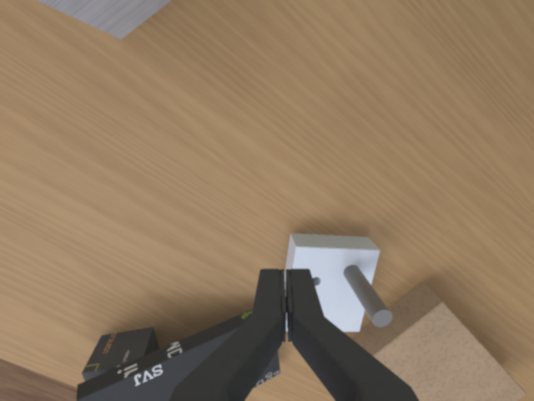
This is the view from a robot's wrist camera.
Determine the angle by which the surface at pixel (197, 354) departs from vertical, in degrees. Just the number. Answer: 69
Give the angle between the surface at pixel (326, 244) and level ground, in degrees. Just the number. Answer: 88
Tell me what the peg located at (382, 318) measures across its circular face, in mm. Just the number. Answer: 10
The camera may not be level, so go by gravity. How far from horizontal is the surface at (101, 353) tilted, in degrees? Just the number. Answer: 90
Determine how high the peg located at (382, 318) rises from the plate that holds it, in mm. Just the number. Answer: 42
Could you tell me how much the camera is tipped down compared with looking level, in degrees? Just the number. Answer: 69
